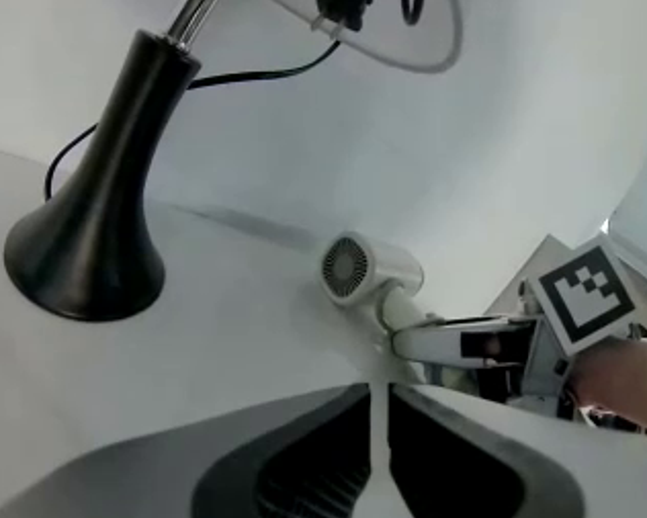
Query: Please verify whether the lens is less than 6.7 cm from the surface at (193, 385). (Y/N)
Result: N
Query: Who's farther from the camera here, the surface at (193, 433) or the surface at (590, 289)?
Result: surface at (590, 289)
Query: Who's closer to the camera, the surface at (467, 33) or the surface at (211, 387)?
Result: surface at (211, 387)
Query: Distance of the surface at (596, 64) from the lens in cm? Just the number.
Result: 44.0
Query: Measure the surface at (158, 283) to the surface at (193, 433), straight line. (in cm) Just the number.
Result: 14.2
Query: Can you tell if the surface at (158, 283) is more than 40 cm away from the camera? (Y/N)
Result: N
